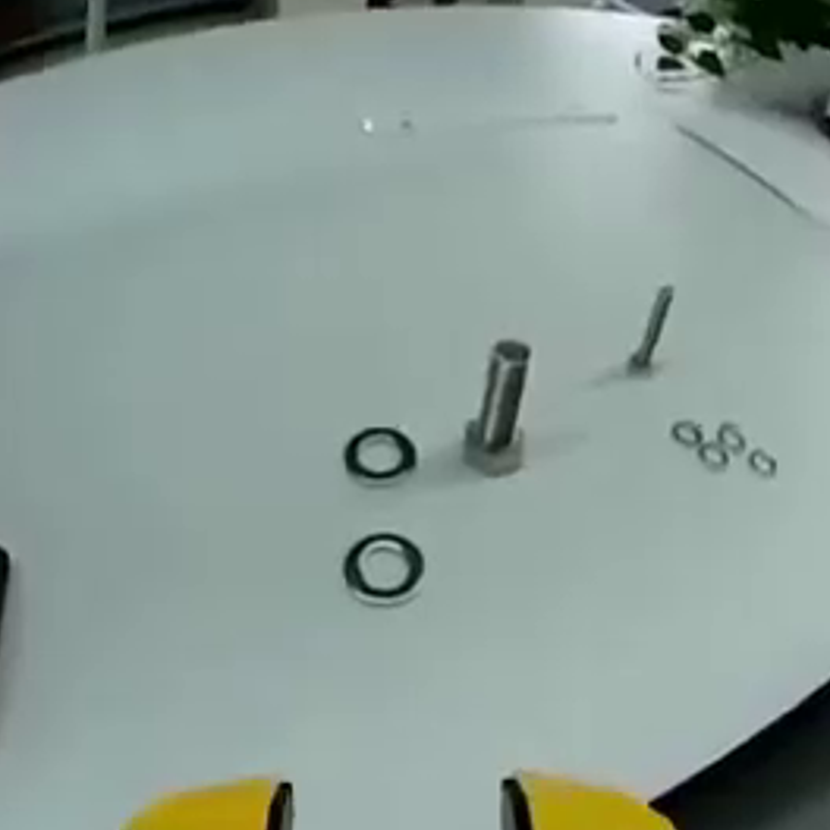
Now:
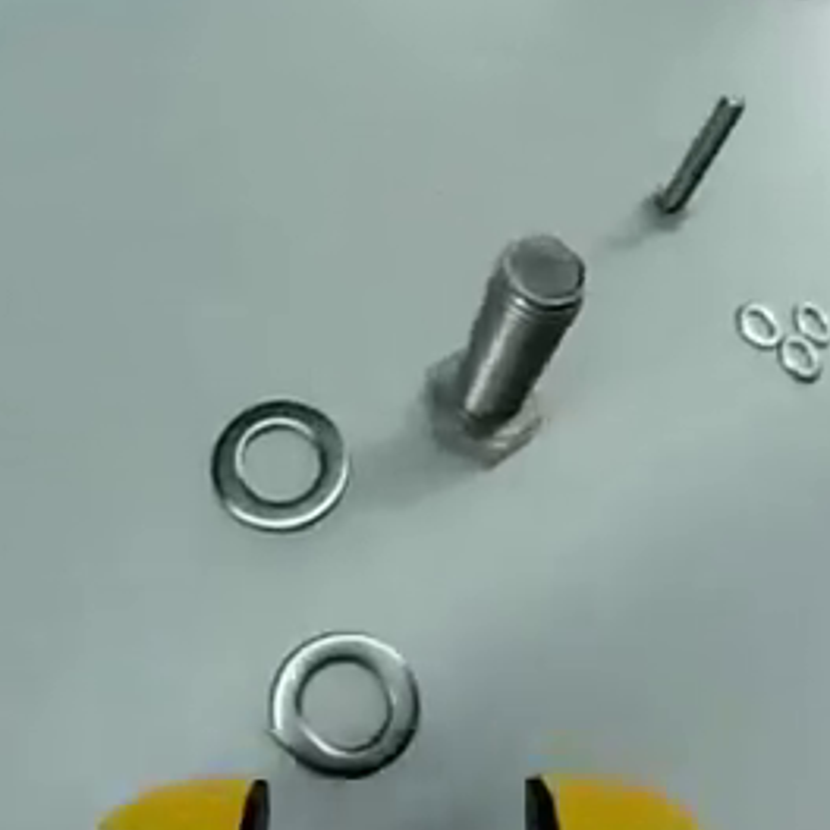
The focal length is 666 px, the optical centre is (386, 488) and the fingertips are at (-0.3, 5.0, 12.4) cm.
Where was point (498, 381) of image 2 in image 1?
[496, 422]
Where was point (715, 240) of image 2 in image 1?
[673, 384]
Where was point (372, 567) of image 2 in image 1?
[418, 514]
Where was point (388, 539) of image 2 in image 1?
[429, 502]
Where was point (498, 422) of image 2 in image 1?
[498, 449]
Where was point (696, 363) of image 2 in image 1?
[637, 446]
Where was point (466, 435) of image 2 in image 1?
[482, 457]
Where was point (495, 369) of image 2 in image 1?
[495, 415]
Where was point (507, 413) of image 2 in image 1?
[502, 443]
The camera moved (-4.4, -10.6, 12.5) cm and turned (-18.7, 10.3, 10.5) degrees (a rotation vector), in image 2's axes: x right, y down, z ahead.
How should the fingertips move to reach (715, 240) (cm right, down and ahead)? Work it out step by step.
Match in image 1: (673, 384)
Lens distortion: too large to triangulate
Estimated depth ≈ 21.6 cm
Right of the camera ≈ 12.3 cm
Down from the camera ≈ -9.3 cm
From the fingertips = (right, down, depth) - fingertips = (12.3, -9.3, 21.6) - (-0.3, 5.0, 12.4) = (12.6, -14.3, 9.2) cm
Would closing now pinch that exact spot? no
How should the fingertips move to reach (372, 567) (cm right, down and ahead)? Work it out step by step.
Match in image 1: (418, 514)
Lens distortion: small
Corrected for the turn = (418, 514) rotated by (18.7, -10.3, -10.5) degrees = (280, 296)
Parallax in y = 296 - 567 = -271 px
Pixels from centre = 296 - 488 = -192 px
Depth = (focal length · move down - pixels from centre · move ahead) / parallax = (666 · (-10.6) - (-192) · 12.5) / (-271) = (-7059.6 - (-2400)) / (-271) = -4659.6 / (-271) = 17.2 cm
Right of the camera = (x - centre x) · depth / focal length = (372 - 386) · 17.2 / 666 = -0.4 cm
Down from the camera = (y - centre y) · depth / focal length = (567 - 488) · 17.2 / 666 = 2.0 cm
From the fingertips = (right, down, depth) - fingertips = (-0.4, 2.0, 17.2) - (-0.3, 5.0, 12.4) = (-0.1, -3.0, 4.8) cm
Would closing now pinch that exact spot? no
